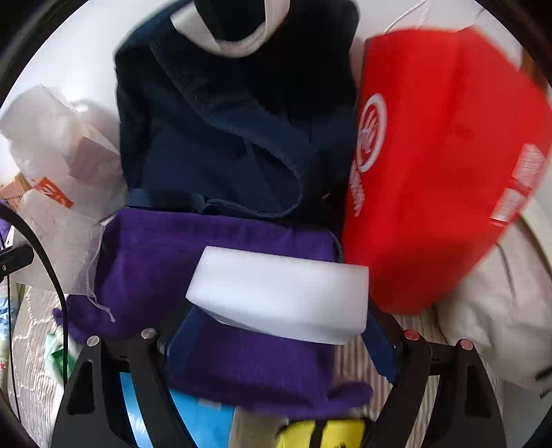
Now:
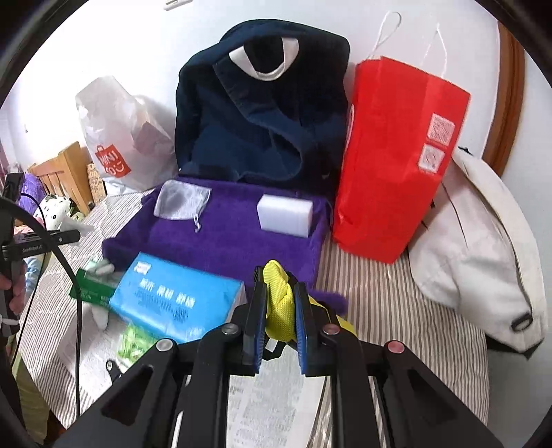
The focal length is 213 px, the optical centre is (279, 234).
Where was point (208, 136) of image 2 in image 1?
[160, 146]
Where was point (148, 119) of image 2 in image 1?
[86, 133]
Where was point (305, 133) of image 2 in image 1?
[301, 141]
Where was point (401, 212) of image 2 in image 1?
[449, 271]
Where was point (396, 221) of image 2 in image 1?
[439, 280]
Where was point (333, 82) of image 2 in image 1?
[337, 61]
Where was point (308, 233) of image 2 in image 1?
hidden
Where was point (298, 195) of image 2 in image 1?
[292, 231]
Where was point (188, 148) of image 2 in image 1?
[139, 165]
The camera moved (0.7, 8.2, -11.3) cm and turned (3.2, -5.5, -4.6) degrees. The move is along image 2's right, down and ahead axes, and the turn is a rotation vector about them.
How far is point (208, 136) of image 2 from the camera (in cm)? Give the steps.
Match in image 1: (160, 146)
Lens distortion: too large to triangulate
Estimated depth: about 42.8 cm
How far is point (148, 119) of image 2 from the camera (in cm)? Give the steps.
Match in image 1: (86, 133)
Lens distortion: too large to triangulate
Estimated depth: about 37.6 cm
